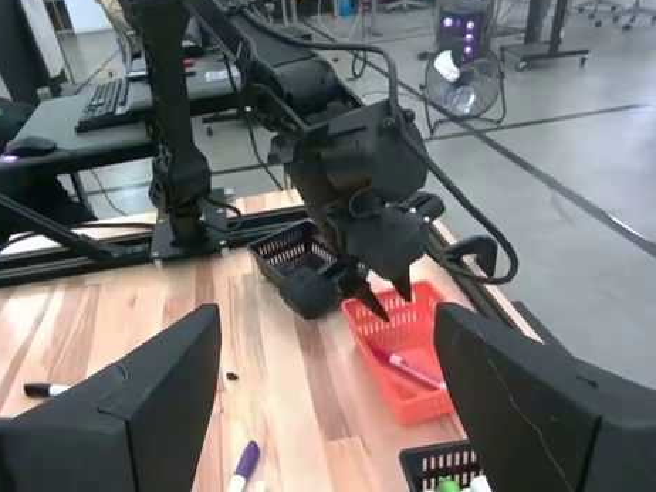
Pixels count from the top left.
- Starting from the current fingertip position, how should the arm move in the gripper frame to reach the basket seen at (395, 353)? No need to be exact.
- Right 119 mm / down 252 mm / forward 350 mm.
